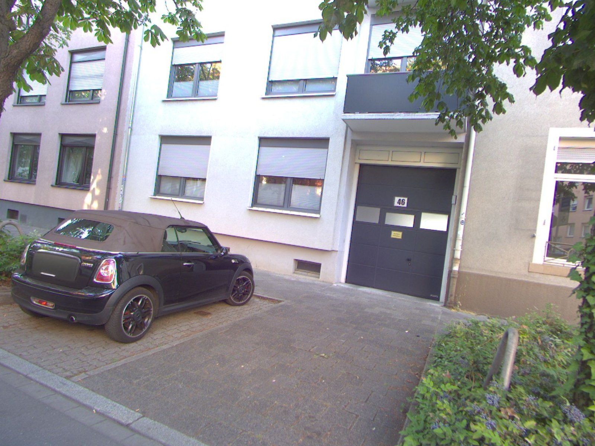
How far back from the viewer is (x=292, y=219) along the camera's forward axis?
31.4 ft

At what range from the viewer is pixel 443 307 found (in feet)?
26.1

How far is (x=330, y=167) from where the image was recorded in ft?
30.1

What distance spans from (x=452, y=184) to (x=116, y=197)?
34.1 feet

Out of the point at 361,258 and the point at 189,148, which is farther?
the point at 189,148

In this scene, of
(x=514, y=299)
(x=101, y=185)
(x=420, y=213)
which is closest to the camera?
(x=514, y=299)

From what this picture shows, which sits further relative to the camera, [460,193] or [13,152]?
[13,152]

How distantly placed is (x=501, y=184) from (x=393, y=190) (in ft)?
7.90

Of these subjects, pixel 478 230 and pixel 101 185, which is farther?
pixel 101 185

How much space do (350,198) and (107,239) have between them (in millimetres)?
6406

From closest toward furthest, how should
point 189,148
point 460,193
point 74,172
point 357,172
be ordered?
point 460,193 → point 357,172 → point 189,148 → point 74,172

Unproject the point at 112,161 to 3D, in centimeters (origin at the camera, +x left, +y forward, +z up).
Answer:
(622, 1245, 198)

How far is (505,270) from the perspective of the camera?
7.51 metres

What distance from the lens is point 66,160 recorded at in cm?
1440

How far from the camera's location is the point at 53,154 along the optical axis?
45.9 ft

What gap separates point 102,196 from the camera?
41.6ft

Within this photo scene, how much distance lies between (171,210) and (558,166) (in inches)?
392

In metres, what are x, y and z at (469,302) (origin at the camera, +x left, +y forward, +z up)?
(-3.63, 7.71, -1.63)

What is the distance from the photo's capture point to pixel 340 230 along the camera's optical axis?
9.12 meters

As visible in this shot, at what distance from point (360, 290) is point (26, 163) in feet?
50.4

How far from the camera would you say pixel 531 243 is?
7.38m

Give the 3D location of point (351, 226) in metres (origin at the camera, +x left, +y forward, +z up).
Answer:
(-1.40, 9.54, -0.08)

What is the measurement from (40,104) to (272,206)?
11.4 meters
